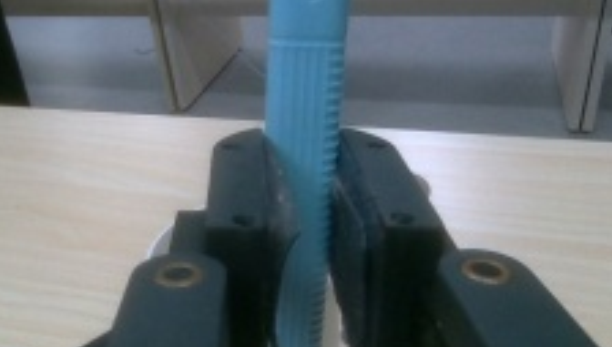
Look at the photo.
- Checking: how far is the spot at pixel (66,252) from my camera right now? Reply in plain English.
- Looking through the camera, the spot at pixel (66,252) is about 0.38 m away.
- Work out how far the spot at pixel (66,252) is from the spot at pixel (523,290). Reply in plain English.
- In the real scene, the spot at pixel (66,252) and the spot at pixel (523,290) are separated by 0.36 m, point to point.
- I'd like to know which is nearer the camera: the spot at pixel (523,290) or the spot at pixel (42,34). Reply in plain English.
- Looking at the spot at pixel (523,290) and the spot at pixel (42,34), what sits nearer the lens is the spot at pixel (523,290).
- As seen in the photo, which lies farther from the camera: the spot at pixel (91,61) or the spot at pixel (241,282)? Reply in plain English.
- Between the spot at pixel (91,61) and the spot at pixel (241,282), the greater distance from the camera belongs to the spot at pixel (91,61).
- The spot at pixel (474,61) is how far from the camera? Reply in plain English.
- From where the picture was taken, the spot at pixel (474,61) is about 2.00 m away.
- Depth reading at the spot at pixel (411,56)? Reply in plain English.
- The distance between the lens and the spot at pixel (411,56) is 2.05 m.
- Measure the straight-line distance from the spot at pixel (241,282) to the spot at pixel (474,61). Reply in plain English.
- From the spot at pixel (241,282) to the spot at pixel (474,61) it is 2.04 m.
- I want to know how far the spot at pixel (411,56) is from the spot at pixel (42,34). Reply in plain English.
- From the spot at pixel (411,56) to the spot at pixel (42,34) it is 1.55 m.
